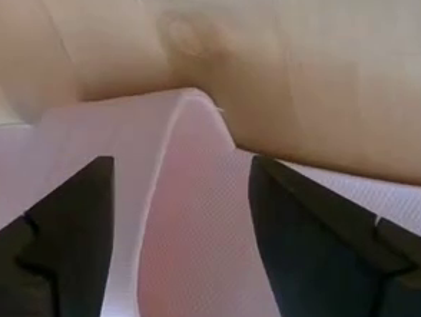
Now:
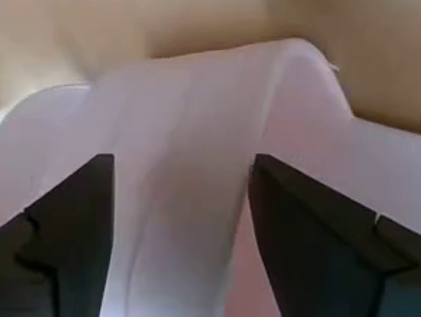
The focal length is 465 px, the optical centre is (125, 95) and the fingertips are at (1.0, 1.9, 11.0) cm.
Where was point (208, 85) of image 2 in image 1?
[132, 122]
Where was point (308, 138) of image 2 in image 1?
[201, 164]
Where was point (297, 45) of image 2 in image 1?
[192, 92]
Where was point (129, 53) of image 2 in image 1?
[61, 98]
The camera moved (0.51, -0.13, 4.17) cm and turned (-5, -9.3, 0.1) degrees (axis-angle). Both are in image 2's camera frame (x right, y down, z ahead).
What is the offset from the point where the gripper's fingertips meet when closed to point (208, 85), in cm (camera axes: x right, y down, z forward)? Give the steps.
In image 1: (132, 122)
Lens distortion: small
Corrected for the turn = (132, 122) rotated by (5, 9.3, -0.1) degrees = (208, 81)
Disparity in y = 81 - 85 = -4 px, too small to triangulate
Depth by eye ~ 12.6 cm
Right of the camera = (x - centre x) * depth / focal length = (208 - 125) * 12.6 / 465 = 2.2 cm
Down from the camera = (y - centre y) * depth / focal length = (85 - 95) * 12.6 / 465 = -0.3 cm
Offset = (right, down, depth) - fingertips = (2.2, -0.3, 12.6) - (1.0, 1.9, 11.0) = (1.2, -2.2, 1.6) cm
If I closed now, would that point be between the fingertips? no
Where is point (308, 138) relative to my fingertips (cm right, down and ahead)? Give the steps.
In image 1: (201, 164)
Lens distortion: small
Corrected for the turn = (201, 164) rotated by (5, 9.3, -0.1) degrees = (280, 125)
Disparity in x = 280 - 308 = -28 px
Pixels from centre = 280 - 125 = 155 px
Depth = (focal length * move right - pixels from centre * move ahead) / disparity = (465 * 0.51 - 155 * 4.17) / (-28) = (237.15 - 646.35) / (-28) = -409.2 / (-28) = 14.6 cm
Right of the camera = (x - centre x) * depth / focal length = (308 - 125) * 14.6 / 465 = 5.7 cm
Down from the camera = (y - centre y) * depth / focal length = (138 - 95) * 14.6 / 465 = 1.4 cm
Offset = (right, down, depth) - fingertips = (5.7, 1.4, 14.6) - (1.0, 1.9, 11.0) = (4.7, -0.5, 3.6) cm
If I closed now, would that point be between the fingertips? no
